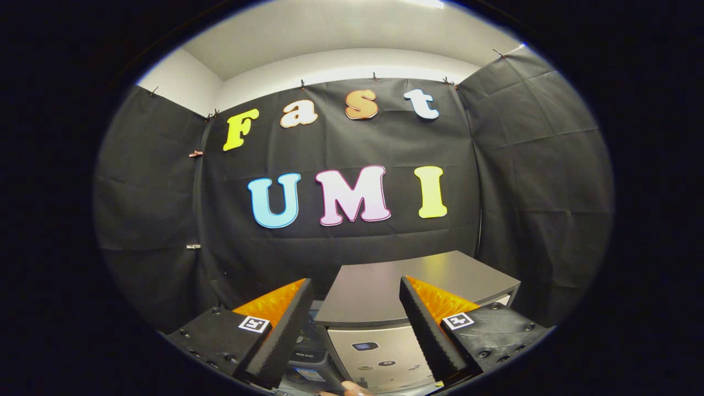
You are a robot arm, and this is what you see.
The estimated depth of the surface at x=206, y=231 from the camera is 85.9cm.
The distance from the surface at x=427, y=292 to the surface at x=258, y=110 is 138.5cm.
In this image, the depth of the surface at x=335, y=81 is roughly 94.9cm.
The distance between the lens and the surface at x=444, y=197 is 86.9cm.
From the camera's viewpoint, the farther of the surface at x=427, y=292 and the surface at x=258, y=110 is the surface at x=258, y=110.
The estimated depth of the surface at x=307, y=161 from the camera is 90.6cm.
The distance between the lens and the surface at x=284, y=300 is 9.7cm.
